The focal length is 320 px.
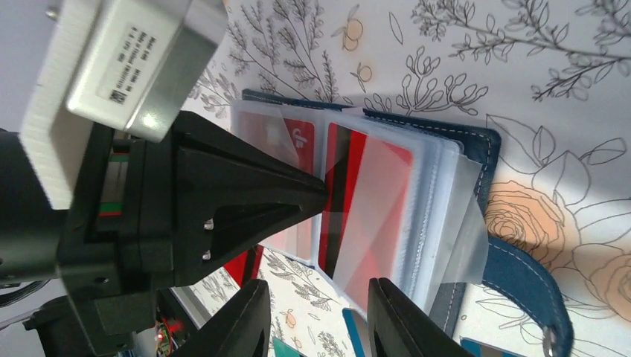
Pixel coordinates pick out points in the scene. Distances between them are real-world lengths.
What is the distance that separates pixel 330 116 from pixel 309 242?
74mm

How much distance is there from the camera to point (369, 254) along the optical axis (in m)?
0.145

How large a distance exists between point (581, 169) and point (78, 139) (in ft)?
0.525

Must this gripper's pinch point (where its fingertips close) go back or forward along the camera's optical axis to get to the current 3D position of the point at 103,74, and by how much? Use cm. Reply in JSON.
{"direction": "back", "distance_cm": 1.7}

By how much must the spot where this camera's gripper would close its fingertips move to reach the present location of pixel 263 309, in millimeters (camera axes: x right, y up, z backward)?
(-16, -1, 8)

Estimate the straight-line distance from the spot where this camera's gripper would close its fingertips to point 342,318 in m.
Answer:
0.119

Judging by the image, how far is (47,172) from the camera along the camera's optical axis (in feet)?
0.294

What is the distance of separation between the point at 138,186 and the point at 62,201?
0.89 inches

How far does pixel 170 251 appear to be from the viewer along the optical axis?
97 millimetres

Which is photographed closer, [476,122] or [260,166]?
[476,122]

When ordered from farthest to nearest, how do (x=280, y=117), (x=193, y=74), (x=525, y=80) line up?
(x=280, y=117)
(x=525, y=80)
(x=193, y=74)

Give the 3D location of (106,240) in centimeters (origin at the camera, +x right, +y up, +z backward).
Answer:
(-5.9, -1.7, -8.9)

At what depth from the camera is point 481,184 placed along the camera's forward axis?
12.1cm

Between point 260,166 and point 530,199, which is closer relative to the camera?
point 530,199

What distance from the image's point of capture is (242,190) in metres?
0.128

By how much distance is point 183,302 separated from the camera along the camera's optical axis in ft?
1.348

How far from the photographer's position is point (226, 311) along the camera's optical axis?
7.1 centimetres

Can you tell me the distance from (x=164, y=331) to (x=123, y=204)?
0.425m

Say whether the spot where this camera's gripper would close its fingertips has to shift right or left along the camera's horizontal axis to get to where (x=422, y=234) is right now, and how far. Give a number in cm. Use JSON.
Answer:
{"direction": "right", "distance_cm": 4.0}

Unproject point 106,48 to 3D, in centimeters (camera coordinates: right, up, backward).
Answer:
(-5.0, 3.1, -7.5)

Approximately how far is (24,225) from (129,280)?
38mm

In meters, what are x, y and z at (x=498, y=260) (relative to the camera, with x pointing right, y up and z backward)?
(0.070, -0.031, -0.123)

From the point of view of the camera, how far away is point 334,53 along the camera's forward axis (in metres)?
0.156

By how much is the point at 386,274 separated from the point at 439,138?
6.3 cm

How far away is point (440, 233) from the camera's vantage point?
0.128 meters

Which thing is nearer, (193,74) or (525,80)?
(193,74)

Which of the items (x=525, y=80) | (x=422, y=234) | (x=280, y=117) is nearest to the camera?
(x=525, y=80)
